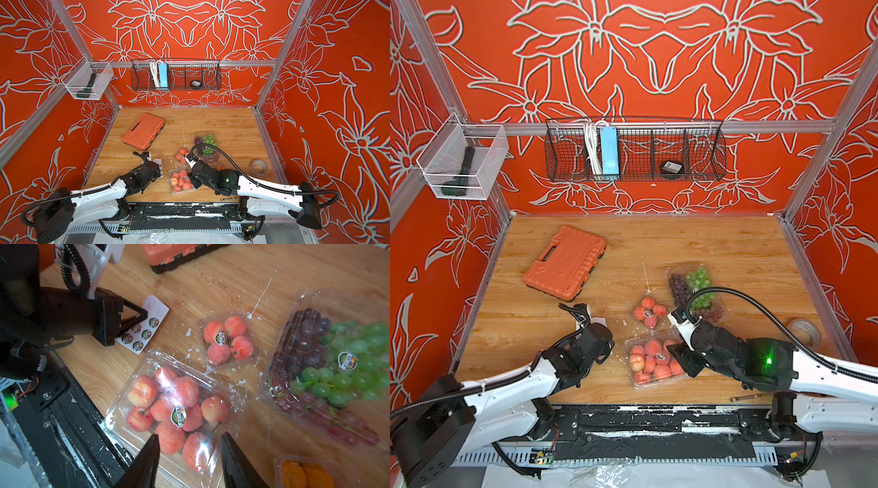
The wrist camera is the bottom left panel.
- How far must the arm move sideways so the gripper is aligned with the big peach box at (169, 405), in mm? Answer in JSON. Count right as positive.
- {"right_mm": -32}
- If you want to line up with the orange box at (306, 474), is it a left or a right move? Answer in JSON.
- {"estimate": "right"}
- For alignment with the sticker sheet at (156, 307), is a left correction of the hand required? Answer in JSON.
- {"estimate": true}
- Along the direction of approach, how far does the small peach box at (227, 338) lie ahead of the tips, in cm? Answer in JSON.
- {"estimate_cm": 18.0}
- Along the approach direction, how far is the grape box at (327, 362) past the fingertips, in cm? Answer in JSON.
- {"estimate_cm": 11.7}
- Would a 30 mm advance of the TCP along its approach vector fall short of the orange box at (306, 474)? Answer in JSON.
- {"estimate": true}
